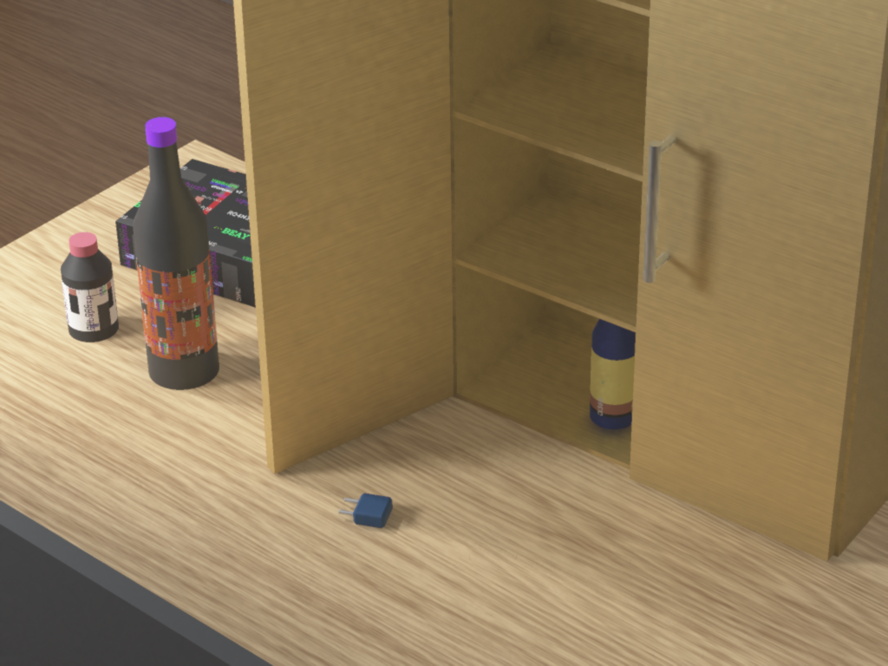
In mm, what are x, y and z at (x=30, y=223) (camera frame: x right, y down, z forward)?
(-703, -187, 3906)

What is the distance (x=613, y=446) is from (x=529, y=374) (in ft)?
0.49

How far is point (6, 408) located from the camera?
94.69 inches

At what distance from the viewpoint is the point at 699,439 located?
2.21 meters

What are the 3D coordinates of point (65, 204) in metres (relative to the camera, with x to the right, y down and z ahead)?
(-0.652, -0.222, 3.954)

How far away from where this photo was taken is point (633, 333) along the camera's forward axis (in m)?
2.30

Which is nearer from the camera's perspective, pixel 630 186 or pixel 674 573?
pixel 674 573

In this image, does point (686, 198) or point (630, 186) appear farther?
point (630, 186)

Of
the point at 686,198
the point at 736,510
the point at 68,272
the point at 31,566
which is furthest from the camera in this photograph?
the point at 68,272

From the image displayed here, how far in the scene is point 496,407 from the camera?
2.39 meters

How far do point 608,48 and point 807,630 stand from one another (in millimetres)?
607

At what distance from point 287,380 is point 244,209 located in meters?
0.40

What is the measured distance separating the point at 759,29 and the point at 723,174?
154 millimetres

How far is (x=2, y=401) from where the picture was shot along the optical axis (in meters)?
2.42

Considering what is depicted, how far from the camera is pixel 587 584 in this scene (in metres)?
2.17

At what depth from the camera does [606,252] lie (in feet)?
7.59

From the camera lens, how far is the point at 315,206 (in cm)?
216.7
